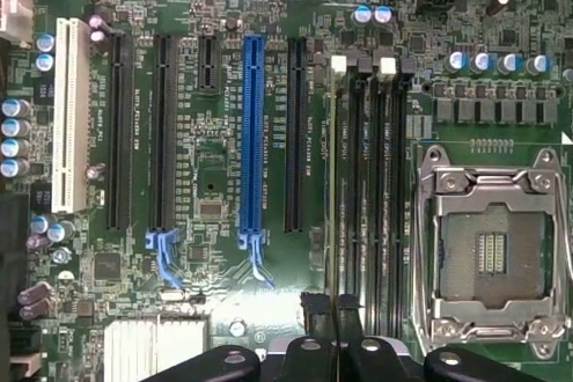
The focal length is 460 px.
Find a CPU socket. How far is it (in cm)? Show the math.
Position in the image: (491, 256)
Opposite edges: (493, 340), (499, 167)
Size in pixels = sqrt((499 - 493)^2 + (340 - 167)^2) = 173 px
Actual size: about 8.3 cm
Distance = focal length * actual size / size in pixels = 460 * 8.3 / 173 = 22.1 cm
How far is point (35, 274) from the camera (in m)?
0.21
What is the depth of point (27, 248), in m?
0.20
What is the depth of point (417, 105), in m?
0.22
